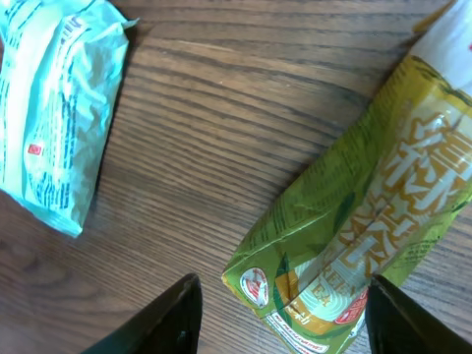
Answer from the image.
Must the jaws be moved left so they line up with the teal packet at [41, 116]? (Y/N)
Y
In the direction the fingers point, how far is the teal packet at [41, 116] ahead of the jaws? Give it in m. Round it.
Still 0.08 meters.
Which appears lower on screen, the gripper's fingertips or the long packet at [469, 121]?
In the image, the gripper's fingertips appear lower than the long packet at [469, 121].
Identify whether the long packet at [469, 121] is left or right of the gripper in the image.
Hmm, right.
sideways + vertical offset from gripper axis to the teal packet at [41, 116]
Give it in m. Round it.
It's 0.12 meters left and 0.03 meters up in the gripper's frame.
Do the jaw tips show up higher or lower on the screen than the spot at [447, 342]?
In the image, the jaw tips appear higher than the spot at [447, 342].
